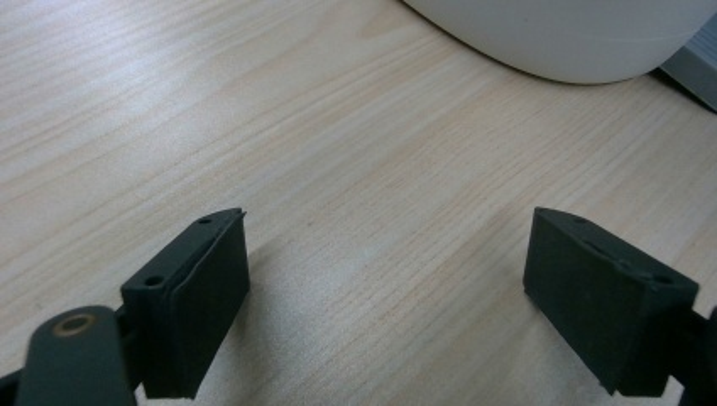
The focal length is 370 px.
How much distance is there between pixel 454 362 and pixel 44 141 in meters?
0.154

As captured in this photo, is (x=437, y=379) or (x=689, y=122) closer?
(x=437, y=379)

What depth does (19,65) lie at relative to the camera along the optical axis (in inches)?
5.72

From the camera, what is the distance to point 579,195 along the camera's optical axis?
0.122 metres

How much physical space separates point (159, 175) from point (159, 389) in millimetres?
80

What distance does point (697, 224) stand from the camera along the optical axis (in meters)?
0.118

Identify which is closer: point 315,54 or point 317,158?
point 317,158

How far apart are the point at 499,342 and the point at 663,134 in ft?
0.344

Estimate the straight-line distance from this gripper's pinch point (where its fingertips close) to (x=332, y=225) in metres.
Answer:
0.018

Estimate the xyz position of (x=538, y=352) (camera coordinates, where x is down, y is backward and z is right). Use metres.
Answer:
(0.040, -0.099, 0.049)

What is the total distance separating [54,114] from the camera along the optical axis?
134 mm

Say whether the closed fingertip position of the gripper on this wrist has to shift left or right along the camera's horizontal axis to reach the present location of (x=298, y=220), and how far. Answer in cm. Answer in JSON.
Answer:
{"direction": "left", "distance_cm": 2.9}

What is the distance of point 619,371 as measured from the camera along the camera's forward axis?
0.065m

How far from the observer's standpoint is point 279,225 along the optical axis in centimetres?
11.5

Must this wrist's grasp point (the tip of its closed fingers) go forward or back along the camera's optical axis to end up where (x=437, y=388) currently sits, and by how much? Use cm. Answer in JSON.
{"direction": "back", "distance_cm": 1.9}

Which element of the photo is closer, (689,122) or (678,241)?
(678,241)

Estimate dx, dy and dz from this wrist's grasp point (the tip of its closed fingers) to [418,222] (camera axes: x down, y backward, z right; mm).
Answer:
(-1, -3, 9)

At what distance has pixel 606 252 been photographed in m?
0.069

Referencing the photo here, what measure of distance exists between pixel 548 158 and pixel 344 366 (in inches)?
3.86

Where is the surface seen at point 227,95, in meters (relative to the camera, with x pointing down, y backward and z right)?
(-0.041, -0.141, -0.051)

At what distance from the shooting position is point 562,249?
0.257 feet

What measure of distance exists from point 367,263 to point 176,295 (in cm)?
6.0

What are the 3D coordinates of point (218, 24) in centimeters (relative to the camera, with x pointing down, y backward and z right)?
(-7.9, -16.1, -6.2)

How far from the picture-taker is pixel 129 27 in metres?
0.158

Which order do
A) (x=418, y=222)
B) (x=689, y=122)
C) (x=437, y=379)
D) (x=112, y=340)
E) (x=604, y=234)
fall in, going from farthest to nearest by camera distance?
(x=689, y=122) → (x=418, y=222) → (x=437, y=379) → (x=604, y=234) → (x=112, y=340)

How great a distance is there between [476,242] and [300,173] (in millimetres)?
61

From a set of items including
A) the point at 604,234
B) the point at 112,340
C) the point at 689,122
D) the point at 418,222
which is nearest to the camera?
the point at 112,340
